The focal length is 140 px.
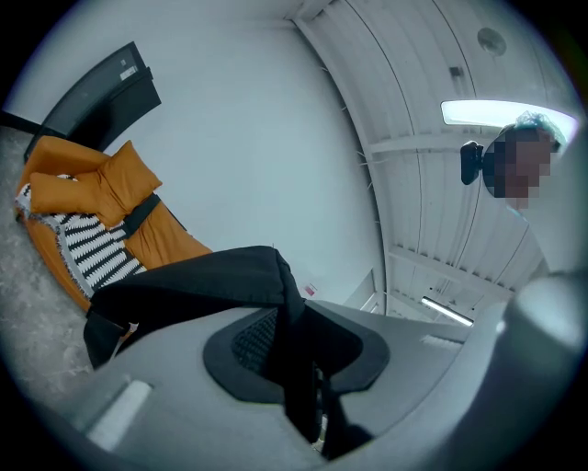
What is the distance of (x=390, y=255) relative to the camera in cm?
243.3

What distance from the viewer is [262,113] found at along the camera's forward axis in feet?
3.203

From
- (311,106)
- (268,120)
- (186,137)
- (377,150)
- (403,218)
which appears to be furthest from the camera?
(403,218)

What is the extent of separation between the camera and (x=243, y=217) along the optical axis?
1157mm

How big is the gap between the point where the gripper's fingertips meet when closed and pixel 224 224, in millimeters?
1149

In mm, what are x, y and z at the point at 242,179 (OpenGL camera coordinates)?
(-426, 452, -1069)

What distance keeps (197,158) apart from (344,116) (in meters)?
1.750

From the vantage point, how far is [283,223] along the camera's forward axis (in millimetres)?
1362

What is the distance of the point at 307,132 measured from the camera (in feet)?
4.034

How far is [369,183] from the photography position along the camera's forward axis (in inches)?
75.38

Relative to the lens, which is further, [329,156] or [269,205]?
[329,156]

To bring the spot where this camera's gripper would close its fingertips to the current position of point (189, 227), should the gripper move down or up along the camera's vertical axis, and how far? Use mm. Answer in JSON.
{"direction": "up", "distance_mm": 106}

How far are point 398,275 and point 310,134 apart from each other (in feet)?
11.589

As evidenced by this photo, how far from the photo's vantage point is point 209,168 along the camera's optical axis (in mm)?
917

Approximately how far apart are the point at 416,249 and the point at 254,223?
2.729 metres

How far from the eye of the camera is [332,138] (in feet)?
4.558

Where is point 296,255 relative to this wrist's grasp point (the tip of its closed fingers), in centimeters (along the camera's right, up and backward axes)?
(2.2, -18.2, -143.0)

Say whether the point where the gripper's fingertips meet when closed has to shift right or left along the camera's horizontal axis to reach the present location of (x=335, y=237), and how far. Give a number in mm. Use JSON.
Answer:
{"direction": "right", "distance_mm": 556}

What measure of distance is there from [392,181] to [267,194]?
5.796ft

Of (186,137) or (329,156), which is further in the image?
(329,156)

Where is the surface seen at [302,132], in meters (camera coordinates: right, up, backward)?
(0.092, 1.025, -1.204)

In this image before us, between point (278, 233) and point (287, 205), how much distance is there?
0.930 ft

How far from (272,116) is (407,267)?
347.4 cm

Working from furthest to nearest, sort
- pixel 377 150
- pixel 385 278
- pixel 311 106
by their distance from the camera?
pixel 385 278 → pixel 377 150 → pixel 311 106

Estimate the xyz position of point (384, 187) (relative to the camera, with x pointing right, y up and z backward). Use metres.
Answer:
(1.363, 0.707, -1.807)

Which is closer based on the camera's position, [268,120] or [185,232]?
[185,232]

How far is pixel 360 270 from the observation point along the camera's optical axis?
2406 mm
